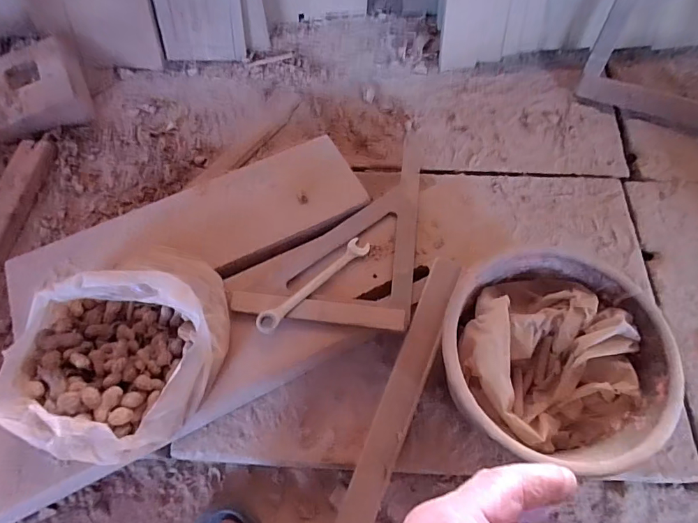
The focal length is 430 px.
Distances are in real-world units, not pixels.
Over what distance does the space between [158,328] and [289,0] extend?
71.7cm

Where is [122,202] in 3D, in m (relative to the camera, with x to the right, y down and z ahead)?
(-0.389, -0.101, 0.734)

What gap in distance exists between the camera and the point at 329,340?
549mm

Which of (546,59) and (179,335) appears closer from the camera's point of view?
(179,335)

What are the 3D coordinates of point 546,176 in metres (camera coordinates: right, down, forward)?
(0.350, -0.150, 0.755)

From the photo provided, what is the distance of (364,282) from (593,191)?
0.451m

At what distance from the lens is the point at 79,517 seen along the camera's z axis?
1.946 ft

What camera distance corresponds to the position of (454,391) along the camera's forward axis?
0.424 meters

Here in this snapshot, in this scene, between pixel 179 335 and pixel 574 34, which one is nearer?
pixel 179 335

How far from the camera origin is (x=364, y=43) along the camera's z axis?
0.880 m

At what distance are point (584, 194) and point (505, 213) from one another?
5.59 inches

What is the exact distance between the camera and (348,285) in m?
0.572

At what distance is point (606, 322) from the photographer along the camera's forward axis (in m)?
0.457

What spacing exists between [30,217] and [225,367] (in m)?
0.493

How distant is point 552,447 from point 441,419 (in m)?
0.140

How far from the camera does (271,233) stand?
0.605 metres

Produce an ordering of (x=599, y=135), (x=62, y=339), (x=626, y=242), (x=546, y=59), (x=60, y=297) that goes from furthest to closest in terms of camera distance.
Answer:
(x=546, y=59)
(x=599, y=135)
(x=626, y=242)
(x=62, y=339)
(x=60, y=297)

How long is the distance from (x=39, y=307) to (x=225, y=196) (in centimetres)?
26.9

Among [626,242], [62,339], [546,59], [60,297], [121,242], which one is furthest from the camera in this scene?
[546,59]

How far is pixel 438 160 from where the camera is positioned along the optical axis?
2.507ft

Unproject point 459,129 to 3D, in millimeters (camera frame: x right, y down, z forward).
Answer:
(203, -243, 784)

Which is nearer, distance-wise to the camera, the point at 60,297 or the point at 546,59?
the point at 60,297

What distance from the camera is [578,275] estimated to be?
492 millimetres
